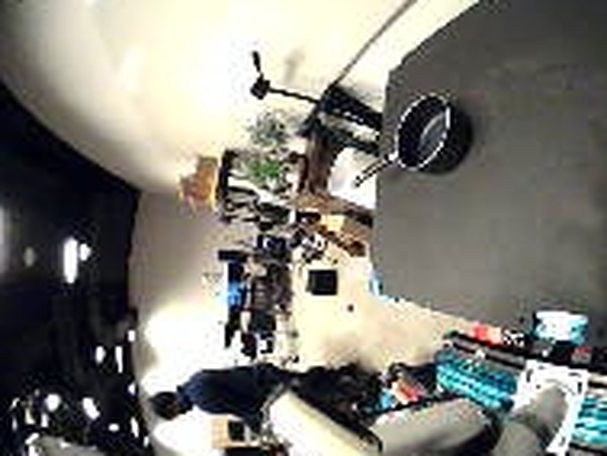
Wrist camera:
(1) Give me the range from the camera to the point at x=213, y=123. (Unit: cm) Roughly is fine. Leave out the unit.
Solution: 180
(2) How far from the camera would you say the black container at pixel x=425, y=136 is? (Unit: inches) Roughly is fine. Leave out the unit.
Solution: 24
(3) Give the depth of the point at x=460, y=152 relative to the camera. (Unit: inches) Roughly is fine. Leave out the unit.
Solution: 18
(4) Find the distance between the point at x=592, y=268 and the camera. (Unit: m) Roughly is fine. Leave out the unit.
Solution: 0.19
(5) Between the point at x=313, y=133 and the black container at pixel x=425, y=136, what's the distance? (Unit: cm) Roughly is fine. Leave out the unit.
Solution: 100
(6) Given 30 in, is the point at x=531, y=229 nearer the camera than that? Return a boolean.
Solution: true
